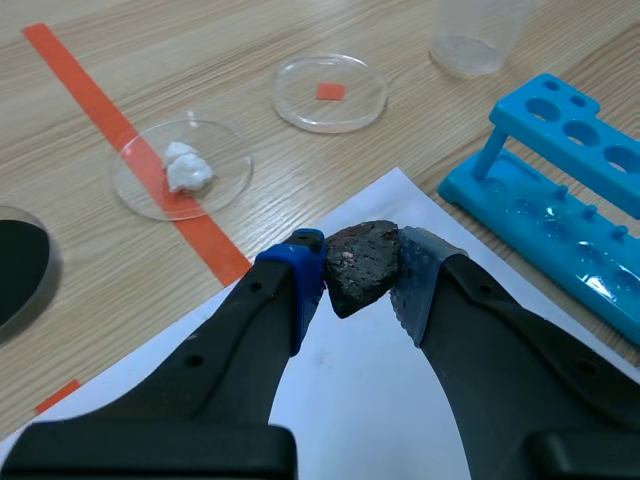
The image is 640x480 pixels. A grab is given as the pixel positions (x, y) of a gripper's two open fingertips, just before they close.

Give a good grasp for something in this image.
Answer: [[160, 148], [213, 198]]

